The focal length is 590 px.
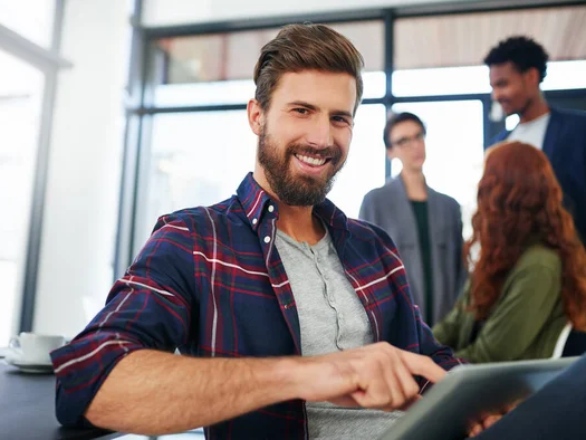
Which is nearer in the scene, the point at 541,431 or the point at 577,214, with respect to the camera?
the point at 541,431

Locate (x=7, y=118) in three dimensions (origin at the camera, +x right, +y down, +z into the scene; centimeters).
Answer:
(-198, -70, 405)

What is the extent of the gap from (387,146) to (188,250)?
261 centimetres

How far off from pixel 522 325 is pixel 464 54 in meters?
2.74

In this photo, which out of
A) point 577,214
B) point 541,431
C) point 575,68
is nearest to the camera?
point 541,431

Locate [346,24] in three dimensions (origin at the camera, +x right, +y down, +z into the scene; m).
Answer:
(0.39, -1.43, 4.33)

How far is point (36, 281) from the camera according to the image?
4311 mm

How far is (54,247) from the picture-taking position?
4.32 metres

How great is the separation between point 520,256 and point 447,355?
2.58 ft

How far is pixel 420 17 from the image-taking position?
4.20 meters

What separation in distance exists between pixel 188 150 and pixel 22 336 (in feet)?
11.2

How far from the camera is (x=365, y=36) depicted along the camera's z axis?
4282 millimetres

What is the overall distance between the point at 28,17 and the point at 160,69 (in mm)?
1000

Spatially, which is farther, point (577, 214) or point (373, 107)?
point (373, 107)

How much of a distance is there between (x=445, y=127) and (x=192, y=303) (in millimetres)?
3279

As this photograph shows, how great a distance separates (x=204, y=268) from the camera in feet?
3.31

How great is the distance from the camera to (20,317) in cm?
422

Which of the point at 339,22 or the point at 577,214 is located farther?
the point at 339,22

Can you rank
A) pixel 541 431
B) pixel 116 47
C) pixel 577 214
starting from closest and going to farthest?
pixel 541 431
pixel 577 214
pixel 116 47

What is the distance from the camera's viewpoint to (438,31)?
4.16m

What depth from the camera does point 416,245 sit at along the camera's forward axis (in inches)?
122

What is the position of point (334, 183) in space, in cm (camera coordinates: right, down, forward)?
(9, -8, 133)

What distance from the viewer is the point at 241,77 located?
448 cm
